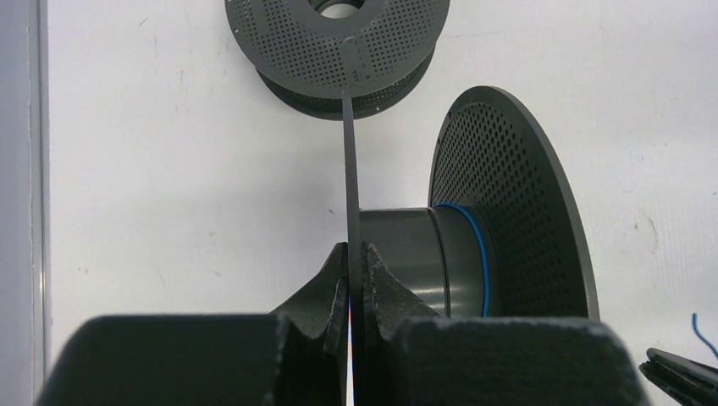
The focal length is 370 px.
1. On the horizontal interval spanning the centers of the perforated flange at 497,172 and the large spool at 300,44, which end, right or left, is the large spool at 300,44 at?
left
2. To keep the perforated flange at 497,172 from colliding with the large spool at 300,44, which sideways direction in the image should it not be moved, left or right?
left
